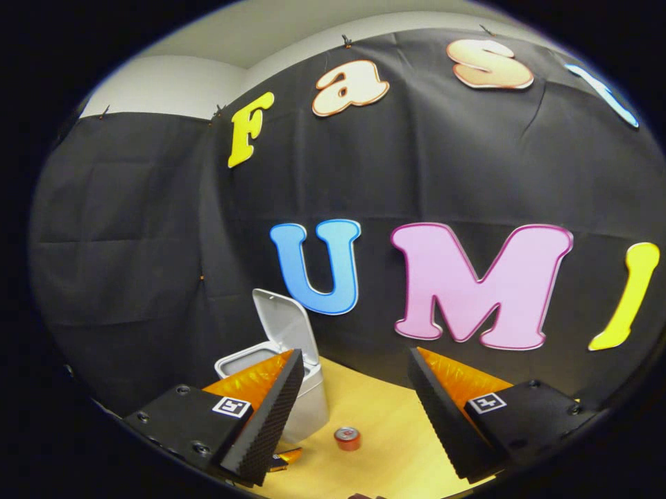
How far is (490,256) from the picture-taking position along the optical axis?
36.2cm

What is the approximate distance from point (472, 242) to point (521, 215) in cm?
12.5

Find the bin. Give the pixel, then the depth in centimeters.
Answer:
[313, 416], 42.8 centimeters

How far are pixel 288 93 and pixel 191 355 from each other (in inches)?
53.43

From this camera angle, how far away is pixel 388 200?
48.7cm

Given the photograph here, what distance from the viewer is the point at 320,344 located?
784mm

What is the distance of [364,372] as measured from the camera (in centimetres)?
67.9

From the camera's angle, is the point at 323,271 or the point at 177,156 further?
the point at 177,156

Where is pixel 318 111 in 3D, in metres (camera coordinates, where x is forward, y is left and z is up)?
(0.542, 0.055, 0.462)

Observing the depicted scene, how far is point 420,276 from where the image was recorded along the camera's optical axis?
46.7cm

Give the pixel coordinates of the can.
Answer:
[347, 438]

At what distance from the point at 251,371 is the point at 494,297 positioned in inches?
18.14

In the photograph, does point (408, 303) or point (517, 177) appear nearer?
point (517, 177)

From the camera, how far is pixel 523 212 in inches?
12.07

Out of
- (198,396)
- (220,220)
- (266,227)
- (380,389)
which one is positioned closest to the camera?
(198,396)

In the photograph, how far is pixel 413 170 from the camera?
0.437m

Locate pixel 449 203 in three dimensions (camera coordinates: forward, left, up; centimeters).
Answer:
(40.2, -23.5, 10.9)

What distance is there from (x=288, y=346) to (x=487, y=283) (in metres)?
0.497

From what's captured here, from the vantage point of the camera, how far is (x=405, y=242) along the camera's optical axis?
47.3 cm
